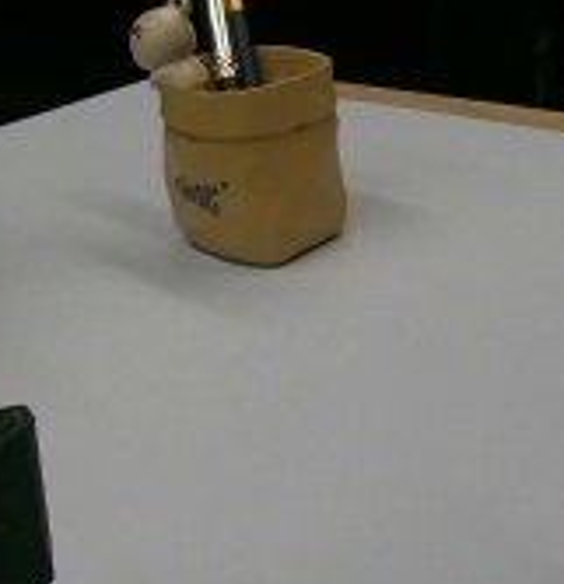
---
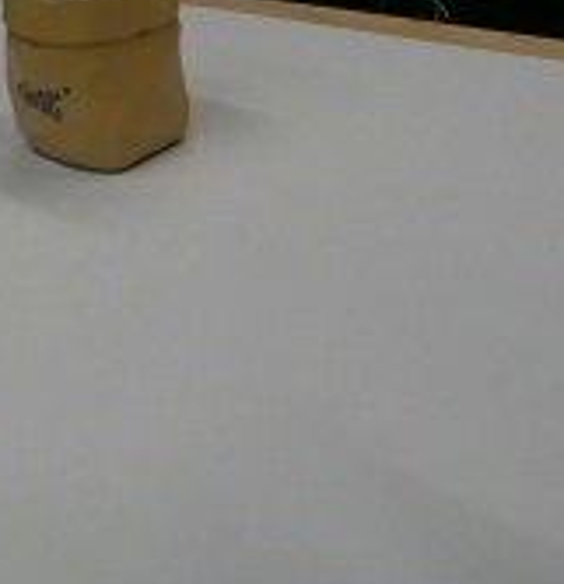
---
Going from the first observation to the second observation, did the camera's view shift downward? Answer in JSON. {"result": "yes"}
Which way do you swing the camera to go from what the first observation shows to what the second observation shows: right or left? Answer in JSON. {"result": "right"}
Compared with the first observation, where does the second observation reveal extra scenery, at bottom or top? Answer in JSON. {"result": "bottom"}
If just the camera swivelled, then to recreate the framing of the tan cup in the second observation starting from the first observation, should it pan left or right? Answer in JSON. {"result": "right"}
